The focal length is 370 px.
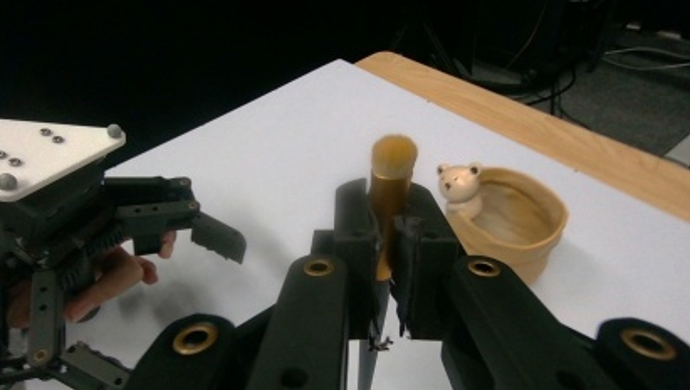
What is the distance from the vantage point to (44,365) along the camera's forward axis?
0.160 meters

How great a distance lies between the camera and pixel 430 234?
0.078m

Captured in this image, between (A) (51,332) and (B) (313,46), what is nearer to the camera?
(A) (51,332)

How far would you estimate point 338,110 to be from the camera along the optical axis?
50.0 cm

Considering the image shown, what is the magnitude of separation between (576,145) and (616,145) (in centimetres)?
4.2

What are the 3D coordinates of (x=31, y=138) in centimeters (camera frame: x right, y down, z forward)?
(-15.3, -2.8, 17.6)

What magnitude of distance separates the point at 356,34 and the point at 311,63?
25.8 centimetres

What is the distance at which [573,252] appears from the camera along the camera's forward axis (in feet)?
1.002

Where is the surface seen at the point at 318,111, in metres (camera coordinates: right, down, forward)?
(-0.037, -0.115, 0.504)

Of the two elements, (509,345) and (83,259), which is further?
(83,259)

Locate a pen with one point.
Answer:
(390, 173)

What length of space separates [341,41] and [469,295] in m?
1.362

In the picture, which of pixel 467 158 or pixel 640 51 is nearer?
pixel 467 158

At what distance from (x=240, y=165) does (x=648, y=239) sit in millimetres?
413

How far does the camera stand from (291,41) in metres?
1.125

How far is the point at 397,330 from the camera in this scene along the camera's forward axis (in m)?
0.280

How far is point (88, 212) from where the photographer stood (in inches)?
8.29

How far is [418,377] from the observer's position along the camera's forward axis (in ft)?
0.836

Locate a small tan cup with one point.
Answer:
(512, 224)
